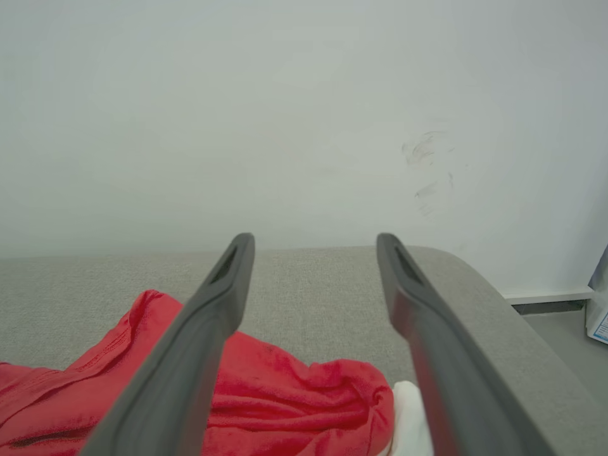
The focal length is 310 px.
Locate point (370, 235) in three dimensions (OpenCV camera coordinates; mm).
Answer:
(145, 15, 673)

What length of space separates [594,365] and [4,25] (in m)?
1.308

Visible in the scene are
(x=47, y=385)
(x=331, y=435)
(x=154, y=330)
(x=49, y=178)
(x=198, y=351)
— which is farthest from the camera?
(x=49, y=178)

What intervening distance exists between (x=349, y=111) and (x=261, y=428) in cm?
50.6

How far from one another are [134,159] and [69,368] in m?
0.411

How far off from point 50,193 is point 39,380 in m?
0.503

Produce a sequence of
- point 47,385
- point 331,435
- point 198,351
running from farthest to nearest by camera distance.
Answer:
point 47,385 > point 331,435 > point 198,351

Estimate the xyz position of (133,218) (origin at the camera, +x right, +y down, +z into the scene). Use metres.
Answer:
(-0.341, -0.020, 0.627)

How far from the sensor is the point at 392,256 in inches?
3.68

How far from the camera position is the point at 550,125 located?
591 mm

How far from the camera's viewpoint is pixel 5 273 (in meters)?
0.414

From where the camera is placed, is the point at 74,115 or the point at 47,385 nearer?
the point at 47,385

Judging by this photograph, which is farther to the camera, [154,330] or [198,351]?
[154,330]

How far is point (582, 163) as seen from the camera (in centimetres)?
63.2

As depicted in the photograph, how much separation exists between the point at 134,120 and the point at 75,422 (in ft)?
1.605

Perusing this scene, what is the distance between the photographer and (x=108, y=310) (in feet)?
1.113

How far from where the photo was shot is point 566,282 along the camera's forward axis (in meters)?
0.787

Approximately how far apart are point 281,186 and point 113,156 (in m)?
0.314

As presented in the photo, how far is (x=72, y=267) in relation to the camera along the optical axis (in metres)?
0.430

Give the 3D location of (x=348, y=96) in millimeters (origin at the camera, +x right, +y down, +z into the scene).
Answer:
(79, -236, 549)

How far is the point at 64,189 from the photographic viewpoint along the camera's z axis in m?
0.593

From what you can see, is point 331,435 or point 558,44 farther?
point 558,44

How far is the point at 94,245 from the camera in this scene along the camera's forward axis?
2.131ft
